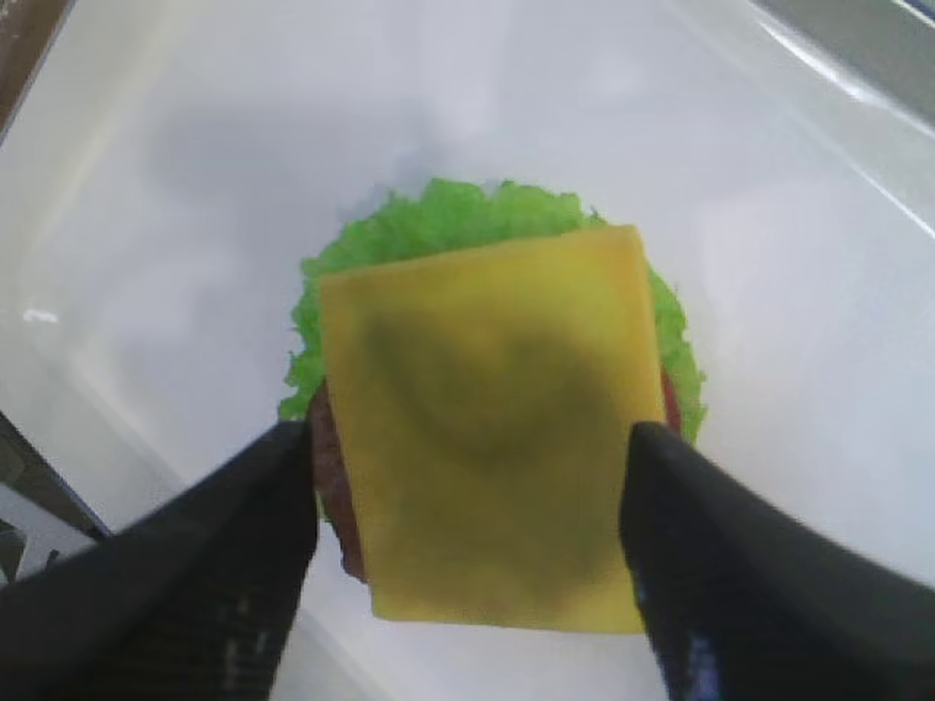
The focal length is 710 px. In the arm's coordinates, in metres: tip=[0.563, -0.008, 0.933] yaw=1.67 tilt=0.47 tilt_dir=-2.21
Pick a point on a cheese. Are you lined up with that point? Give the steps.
Cheese: pixel (497, 424)
Going straight down, the gripper lands at: (537, 424)
Error right in the image ≈ -0.009 m
Error up in the image ≈ 0.000 m
Image right, in the arm's axes = (cos(yaw), sin(yaw)) = (cos(1.67), sin(1.67)) = (-0.099, 0.995)
Image up, in the arm's axes = (-sin(yaw), cos(yaw)) = (-0.995, -0.099)
Move = error right × image right + error up × image up = -0.009 × (-0.099, 0.995) + 0.000 × (-0.995, -0.099) = (0.001, -0.009) m
Goal = tip + move = (0.563, -0.008) + (0.001, -0.009) = (0.564, -0.017) m
Length of the move = √(0.001² + (-0.009)²) = 0.009 m
Lined up (within 0.02 m)? 0.009 < 0.02, so yes
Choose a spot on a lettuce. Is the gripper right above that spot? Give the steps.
Lettuce: pixel (481, 205)
Going straight down, the gripper lands at: (537, 424)
Error right in the image ≈ -0.023 m
Error up in the image ≈ 0.054 m
Image right, in the arm's axes = (cos(yaw), sin(yaw)) = (cos(1.67), sin(1.67)) = (-0.099, 0.995)
Image up, in the arm's axes = (-sin(yaw), cos(yaw)) = (-0.995, -0.099)
Move = error right × image right + error up × image up = -0.023 × (-0.099, 0.995) + 0.054 × (-0.995, -0.099) = (-0.051, -0.028) m
Goal = tip + move = (0.563, -0.008) + (-0.051, -0.028) = (0.512, -0.036) m
Length of the move = √((-0.051)² + (-0.028)²) = 0.058 m
Lined up (within 0.02 m)? 0.058 ≥ 0.02, so no
